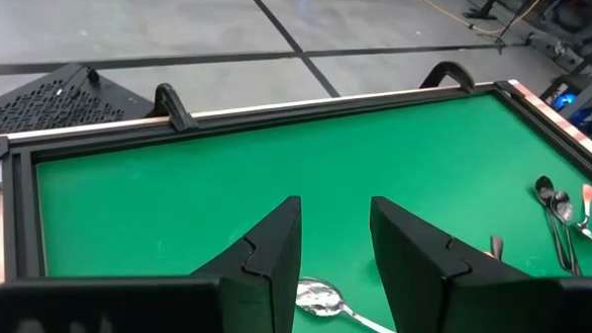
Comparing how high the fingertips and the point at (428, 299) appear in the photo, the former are higher.
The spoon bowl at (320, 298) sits 22.6 cm from the gripper's fingertips.
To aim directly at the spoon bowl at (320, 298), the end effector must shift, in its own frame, down.
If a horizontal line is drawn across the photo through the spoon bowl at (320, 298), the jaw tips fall above it.
